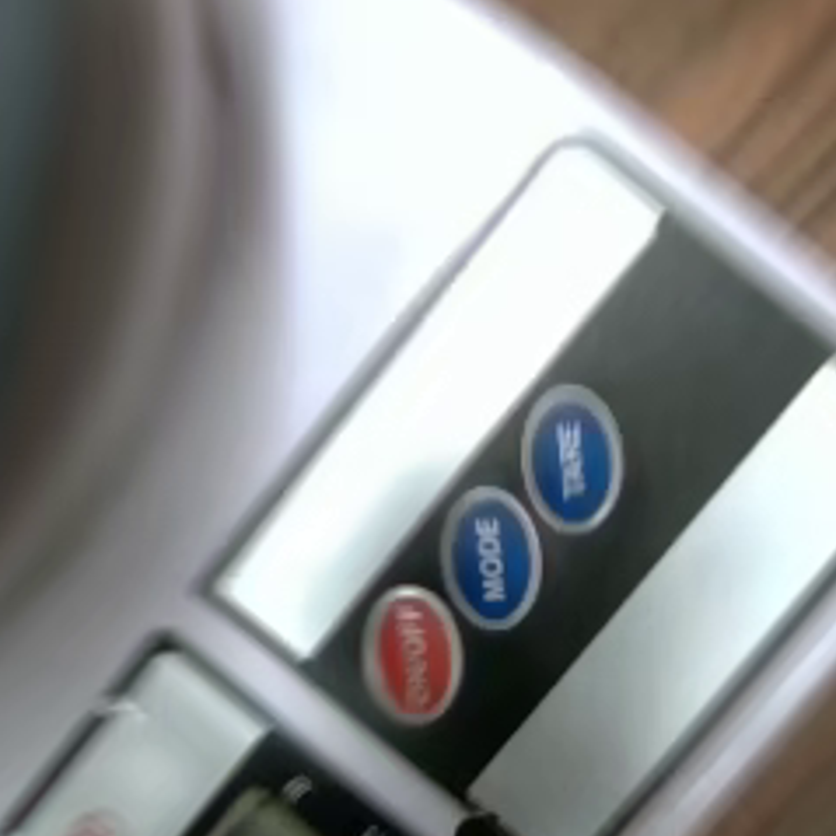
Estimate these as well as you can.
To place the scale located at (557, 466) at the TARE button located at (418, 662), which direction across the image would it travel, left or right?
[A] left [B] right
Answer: [A]
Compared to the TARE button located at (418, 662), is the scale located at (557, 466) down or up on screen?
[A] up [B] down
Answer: [A]
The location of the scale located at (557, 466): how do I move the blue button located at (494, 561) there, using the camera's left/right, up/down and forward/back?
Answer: right: 7 millimetres, then up: 11 millimetres, then back: 1 millimetre
